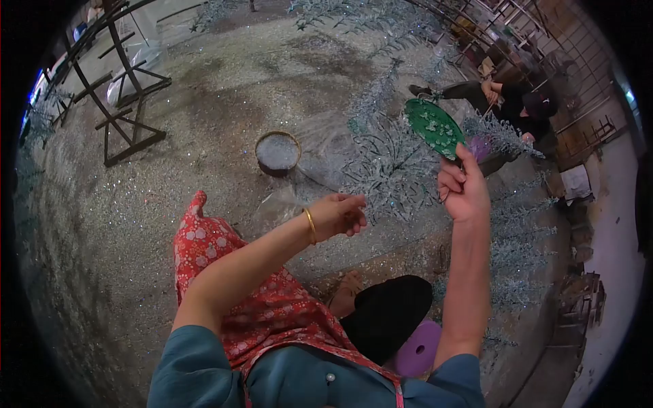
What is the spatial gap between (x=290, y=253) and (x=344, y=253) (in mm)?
536

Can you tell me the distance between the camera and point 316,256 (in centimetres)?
79.6

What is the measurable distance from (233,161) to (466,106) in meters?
1.818

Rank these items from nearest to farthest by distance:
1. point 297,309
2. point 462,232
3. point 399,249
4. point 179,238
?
point 462,232
point 179,238
point 297,309
point 399,249

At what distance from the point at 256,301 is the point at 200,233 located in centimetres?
17.8

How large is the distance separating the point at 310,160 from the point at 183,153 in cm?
59.4

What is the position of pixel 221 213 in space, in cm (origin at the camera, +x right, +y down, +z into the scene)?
(-43.8, 3.4, 74.4)

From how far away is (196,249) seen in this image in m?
0.285

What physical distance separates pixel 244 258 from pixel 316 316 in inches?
9.21

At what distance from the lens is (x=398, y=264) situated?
87.5 centimetres

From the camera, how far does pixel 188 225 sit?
0.971 ft

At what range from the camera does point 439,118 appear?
280 millimetres

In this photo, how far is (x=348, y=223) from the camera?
1.248 ft

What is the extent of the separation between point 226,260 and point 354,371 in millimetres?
236

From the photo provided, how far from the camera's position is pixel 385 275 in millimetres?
837

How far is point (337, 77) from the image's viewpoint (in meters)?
1.097

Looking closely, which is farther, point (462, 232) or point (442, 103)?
point (442, 103)

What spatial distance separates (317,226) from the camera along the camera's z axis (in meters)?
0.312

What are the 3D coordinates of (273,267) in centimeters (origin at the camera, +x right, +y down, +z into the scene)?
(-9.2, 9.8, 30.5)

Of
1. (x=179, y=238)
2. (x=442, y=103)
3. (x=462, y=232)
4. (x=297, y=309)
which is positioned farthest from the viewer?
(x=442, y=103)

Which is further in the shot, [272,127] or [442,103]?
[442,103]

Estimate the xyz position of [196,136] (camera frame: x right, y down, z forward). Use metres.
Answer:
(-0.623, -0.313, 0.774)
